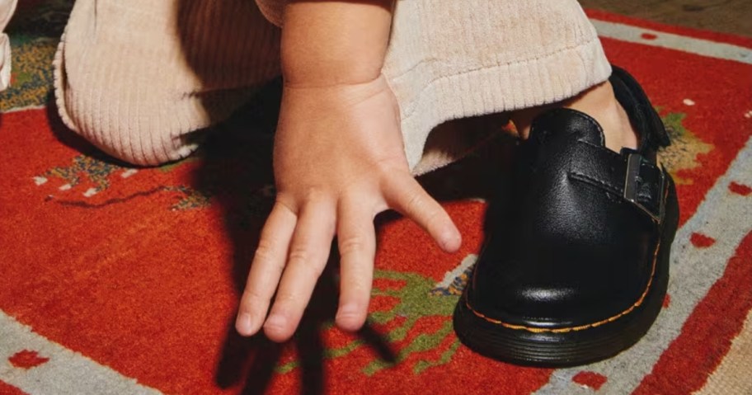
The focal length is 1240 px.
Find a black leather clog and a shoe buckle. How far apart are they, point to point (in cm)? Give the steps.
Black leather clog: at (573, 243), depth ≈ 45.6 cm
Shoe buckle: at (635, 186), depth ≈ 47.5 cm
Gap in the image plane ≈ 3.4 cm
Depth gap = 47.5 - 45.6 = 1.9 cm
Distance = √(gap in the image plane² + depth gap²) = √(3.4² + 1.9²) = 3.9 cm
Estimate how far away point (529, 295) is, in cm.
44.0
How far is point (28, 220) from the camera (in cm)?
52.1
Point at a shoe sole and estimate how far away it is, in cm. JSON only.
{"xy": [574, 337], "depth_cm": 43.5}
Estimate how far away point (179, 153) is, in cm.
57.5
